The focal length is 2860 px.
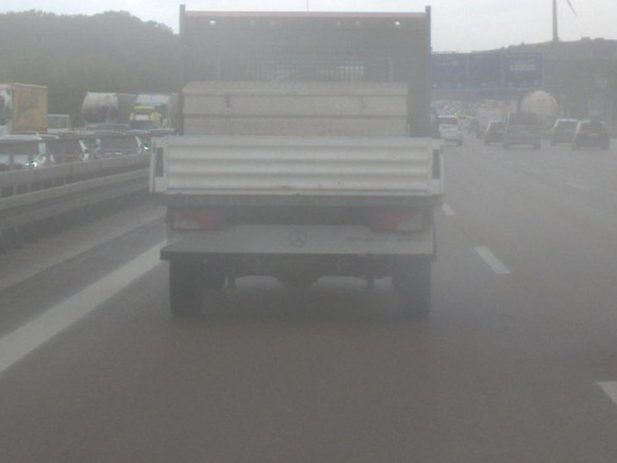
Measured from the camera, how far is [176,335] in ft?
62.9

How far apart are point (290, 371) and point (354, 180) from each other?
195cm

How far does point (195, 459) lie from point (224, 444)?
0.68 m

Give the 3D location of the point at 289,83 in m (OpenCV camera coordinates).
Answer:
(-0.15, -1.09, 21.31)

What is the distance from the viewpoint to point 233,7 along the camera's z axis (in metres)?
21.4

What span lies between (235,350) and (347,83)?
299cm

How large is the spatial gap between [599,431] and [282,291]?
19.9ft

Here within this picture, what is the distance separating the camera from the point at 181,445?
1335 centimetres

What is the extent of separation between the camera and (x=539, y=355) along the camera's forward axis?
60.7 feet

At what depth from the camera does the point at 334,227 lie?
70.6 feet

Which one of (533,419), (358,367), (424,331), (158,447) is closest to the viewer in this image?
(158,447)

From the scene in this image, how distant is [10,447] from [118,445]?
0.51m

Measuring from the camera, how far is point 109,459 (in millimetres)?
12777

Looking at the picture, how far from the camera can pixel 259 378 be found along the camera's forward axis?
16.8 metres

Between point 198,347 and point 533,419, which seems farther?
point 198,347

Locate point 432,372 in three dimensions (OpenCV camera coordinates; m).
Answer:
(0.76, 0.85, 17.39)

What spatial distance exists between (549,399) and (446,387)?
71 cm

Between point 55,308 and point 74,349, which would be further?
point 55,308

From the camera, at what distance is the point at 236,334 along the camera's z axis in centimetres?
1994

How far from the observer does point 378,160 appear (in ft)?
61.4

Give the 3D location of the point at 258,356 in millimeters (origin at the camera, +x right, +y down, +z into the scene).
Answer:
(-321, 791, 18347)

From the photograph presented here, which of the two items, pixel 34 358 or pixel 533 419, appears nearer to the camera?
pixel 533 419

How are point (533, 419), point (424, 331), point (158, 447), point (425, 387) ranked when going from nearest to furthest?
1. point (158, 447)
2. point (533, 419)
3. point (425, 387)
4. point (424, 331)
